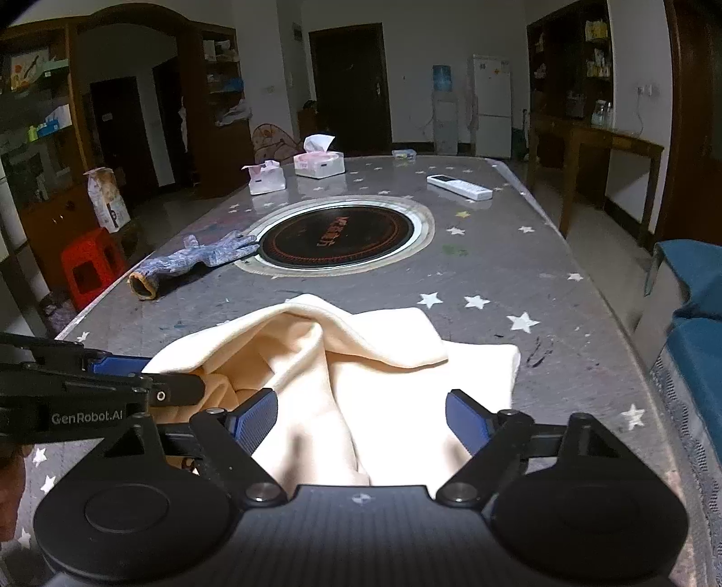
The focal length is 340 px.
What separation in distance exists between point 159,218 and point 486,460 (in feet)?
13.167

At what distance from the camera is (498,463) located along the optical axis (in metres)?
0.065

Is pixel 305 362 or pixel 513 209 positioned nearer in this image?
pixel 305 362

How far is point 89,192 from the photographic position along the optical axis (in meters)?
1.528

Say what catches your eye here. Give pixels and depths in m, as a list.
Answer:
- red stool (90, 267): 1.471 m

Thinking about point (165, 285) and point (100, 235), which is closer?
point (165, 285)

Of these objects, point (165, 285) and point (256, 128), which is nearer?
point (165, 285)

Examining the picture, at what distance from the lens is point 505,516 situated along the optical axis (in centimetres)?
4.6

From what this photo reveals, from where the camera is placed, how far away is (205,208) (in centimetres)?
311.9

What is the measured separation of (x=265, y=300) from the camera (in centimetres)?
35.5

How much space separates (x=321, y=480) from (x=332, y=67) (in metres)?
5.084

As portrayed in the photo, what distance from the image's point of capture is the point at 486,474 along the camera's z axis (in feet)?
0.201

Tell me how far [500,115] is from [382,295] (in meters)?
4.402

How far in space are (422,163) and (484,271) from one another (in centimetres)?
59.7

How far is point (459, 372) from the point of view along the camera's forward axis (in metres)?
0.236

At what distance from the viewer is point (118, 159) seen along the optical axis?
338.4cm

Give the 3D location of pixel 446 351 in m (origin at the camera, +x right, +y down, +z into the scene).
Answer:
(0.065, 0.029, 0.248)

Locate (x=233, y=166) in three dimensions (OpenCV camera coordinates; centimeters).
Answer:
(-151.9, -174.5, 354.5)
